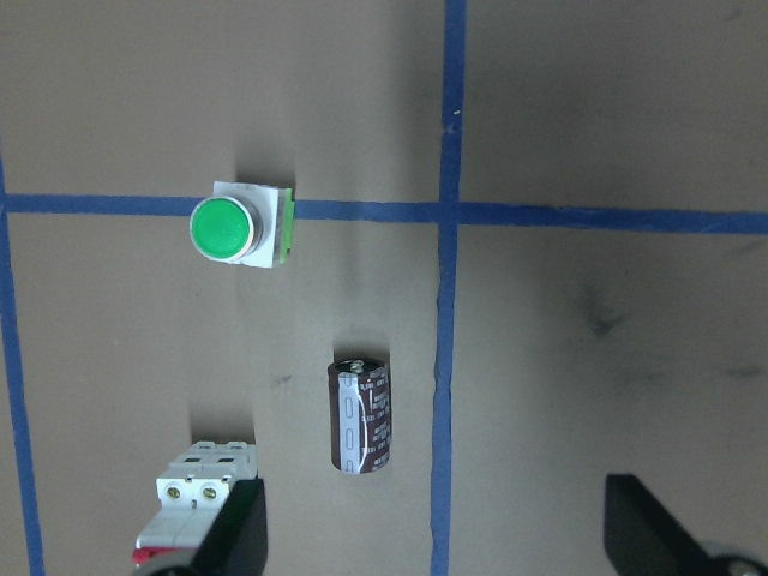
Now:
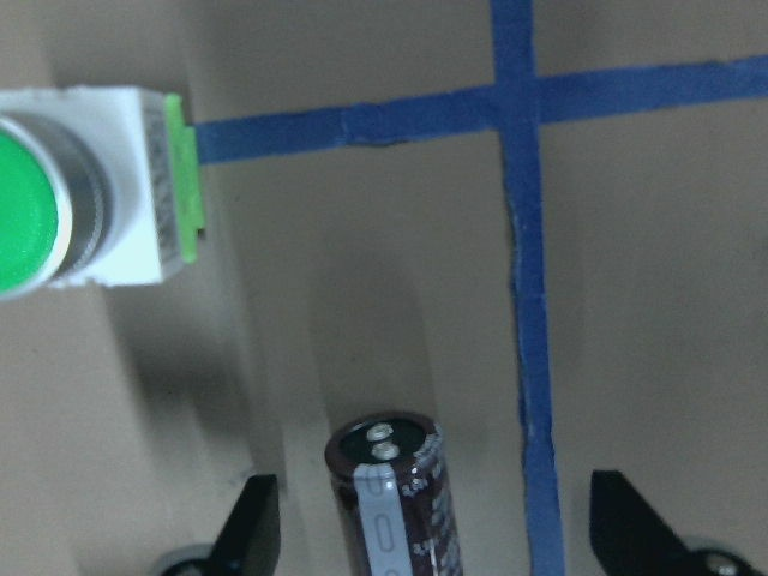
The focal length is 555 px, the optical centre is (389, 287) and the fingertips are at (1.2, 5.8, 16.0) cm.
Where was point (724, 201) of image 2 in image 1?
[552, 274]
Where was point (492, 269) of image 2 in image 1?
[428, 291]
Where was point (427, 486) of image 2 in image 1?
[373, 387]
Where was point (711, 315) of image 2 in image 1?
[542, 335]
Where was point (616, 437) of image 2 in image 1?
[485, 396]
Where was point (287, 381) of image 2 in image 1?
[316, 332]
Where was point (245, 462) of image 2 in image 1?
[287, 372]
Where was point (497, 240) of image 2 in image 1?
[432, 277]
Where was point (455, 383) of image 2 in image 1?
[402, 349]
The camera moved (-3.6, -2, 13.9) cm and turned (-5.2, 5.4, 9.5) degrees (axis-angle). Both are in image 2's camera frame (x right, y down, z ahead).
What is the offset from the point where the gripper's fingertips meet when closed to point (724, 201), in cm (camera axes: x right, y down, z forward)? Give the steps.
Same point in image 1: (552, 274)
Lens distortion: small
With the camera's turn undone = (552, 274) rotated by (5.2, -5.4, -9.5) degrees = (489, 202)
Disparity in x = 489 - 724 = -235 px
Pixels from centre = 489 - 389 = 100 px
Depth = (focal length * move right - pixels from centre * move ahead) / disparity = (555 * (-3.6) - 100 * 13.9) / (-235) = (-1998 - 1390) / (-235) = -3388 / (-235) = 14.4 cm
Right of the camera = (x - centre x) * depth / focal length = (724 - 389) * 14.4 / 555 = 8.7 cm
Down from the camera = (y - centre y) * depth / focal length = (201 - 287) * 14.4 / 555 = -2.2 cm
From the fingertips = (right, down, depth) - fingertips = (8.7, -2.2, 14.4) - (1.2, 5.8, 16.0) = (7.5, -8.0, -1.6) cm
Would closing now pinch that exact spot? no
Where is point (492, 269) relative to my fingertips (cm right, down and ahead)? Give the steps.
Same point in image 1: (428, 291)
Lens distortion: small
With the camera's turn undone = (428, 291) rotated by (5.2, -5.4, -9.5) degrees = (372, 239)
Disparity in x = 372 - 492 = -120 px
Pixels from centre = 372 - 389 = -17 px
Depth = (focal length * move right - pixels from centre * move ahead) / disparity = (555 * (-3.6) - (-17) * 13.9) / (-120) = (-1998 - (-236.3)) / (-120) = -1761.7 / (-120) = 14.7 cm
Right of the camera = (x - centre x) * depth / focal length = (492 - 389) * 14.7 / 555 = 2.7 cm
Down from the camera = (y - centre y) * depth / focal length = (269 - 287) * 14.7 / 555 = -0.5 cm
From the fingertips = (right, down, depth) - fingertips = (2.7, -0.5, 14.7) - (1.2, 5.8, 16.0) = (1.5, -6.3, -1.3) cm
Would closing now pinch that exact spot? no
